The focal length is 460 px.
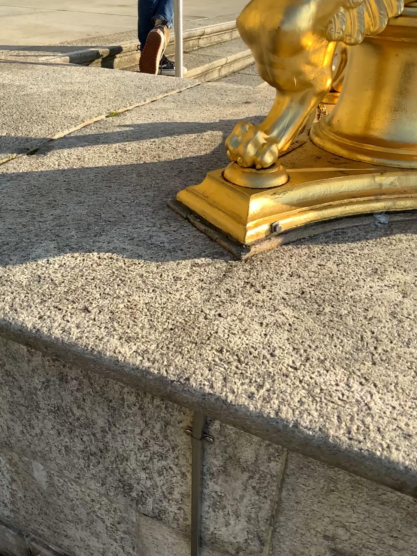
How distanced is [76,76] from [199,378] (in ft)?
5.11

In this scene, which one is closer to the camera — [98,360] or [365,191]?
[98,360]

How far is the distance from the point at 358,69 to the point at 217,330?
580mm

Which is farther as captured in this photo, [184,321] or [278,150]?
[278,150]

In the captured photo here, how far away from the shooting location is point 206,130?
1.19 m

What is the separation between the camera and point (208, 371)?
51 centimetres

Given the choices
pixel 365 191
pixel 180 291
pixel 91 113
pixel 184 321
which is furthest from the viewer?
pixel 91 113

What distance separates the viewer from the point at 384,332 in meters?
0.56

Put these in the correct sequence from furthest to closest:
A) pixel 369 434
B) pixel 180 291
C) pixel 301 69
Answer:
pixel 301 69 → pixel 180 291 → pixel 369 434

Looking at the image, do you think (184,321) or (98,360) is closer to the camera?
(98,360)

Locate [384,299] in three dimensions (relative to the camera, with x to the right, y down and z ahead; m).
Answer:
(0.24, 0.04, 0.62)

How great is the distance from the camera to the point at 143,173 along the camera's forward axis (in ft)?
3.10

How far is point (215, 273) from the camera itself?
2.17ft

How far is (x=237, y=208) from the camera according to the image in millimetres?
726

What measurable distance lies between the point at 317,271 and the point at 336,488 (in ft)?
1.01

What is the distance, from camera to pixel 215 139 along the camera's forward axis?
3.69 ft

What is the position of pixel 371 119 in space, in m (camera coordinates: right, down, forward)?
(0.30, -0.28, 0.85)

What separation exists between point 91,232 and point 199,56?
3351 millimetres

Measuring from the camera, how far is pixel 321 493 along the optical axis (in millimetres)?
670

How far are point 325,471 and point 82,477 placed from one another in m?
0.57

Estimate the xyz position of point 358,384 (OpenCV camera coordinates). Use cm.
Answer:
(16, 12, 49)

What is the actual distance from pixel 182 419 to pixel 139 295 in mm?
229

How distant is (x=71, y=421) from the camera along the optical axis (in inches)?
34.5
